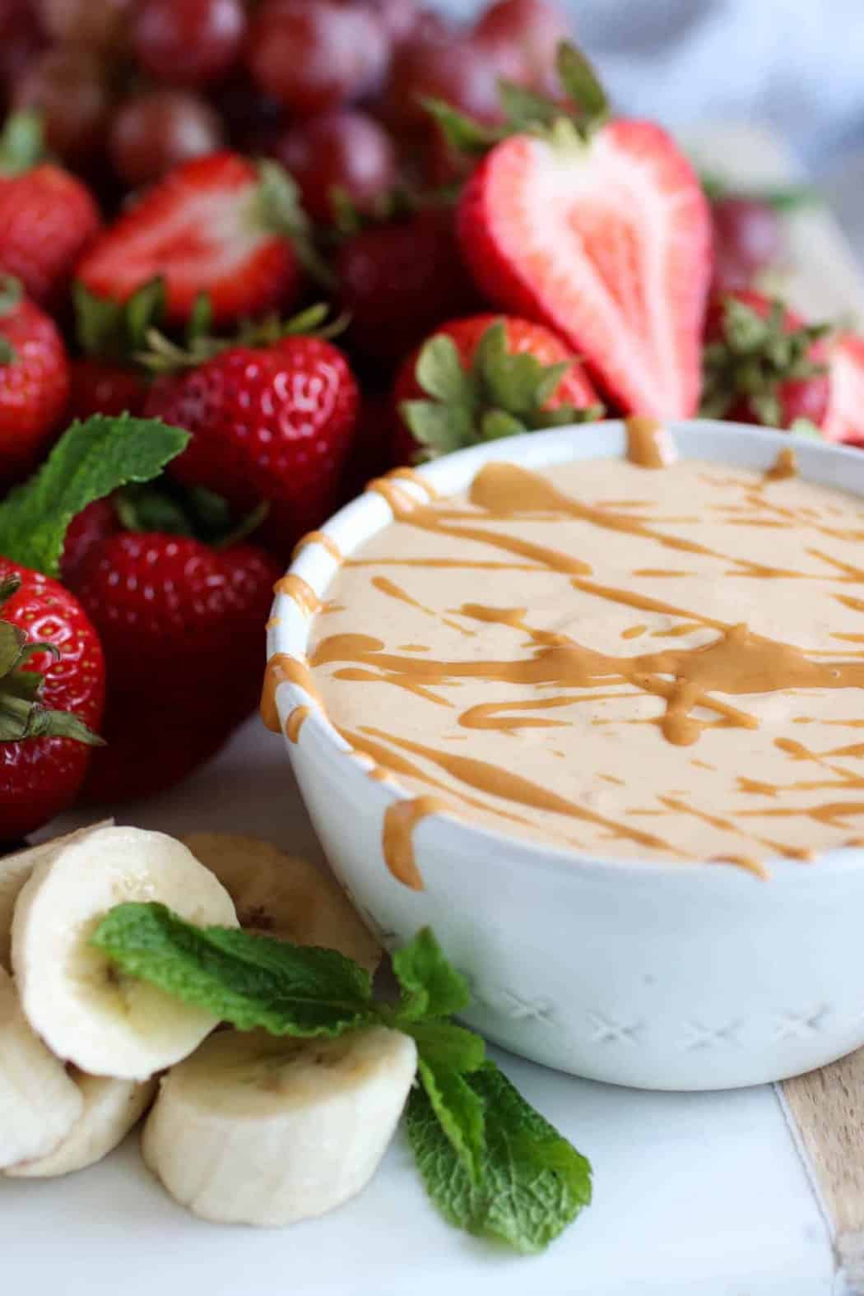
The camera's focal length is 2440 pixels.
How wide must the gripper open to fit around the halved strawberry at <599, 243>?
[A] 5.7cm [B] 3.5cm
[B] 3.5cm
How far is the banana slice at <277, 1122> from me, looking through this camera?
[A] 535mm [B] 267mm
[B] 267mm
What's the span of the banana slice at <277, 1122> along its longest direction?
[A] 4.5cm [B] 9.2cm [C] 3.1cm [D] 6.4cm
[C] 3.1cm
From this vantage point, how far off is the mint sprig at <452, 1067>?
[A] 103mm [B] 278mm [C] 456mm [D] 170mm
[B] 278mm
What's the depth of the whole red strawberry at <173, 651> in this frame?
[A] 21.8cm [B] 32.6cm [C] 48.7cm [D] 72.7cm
[B] 32.6cm
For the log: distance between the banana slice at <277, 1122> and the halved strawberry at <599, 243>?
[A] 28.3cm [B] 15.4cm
[B] 15.4cm
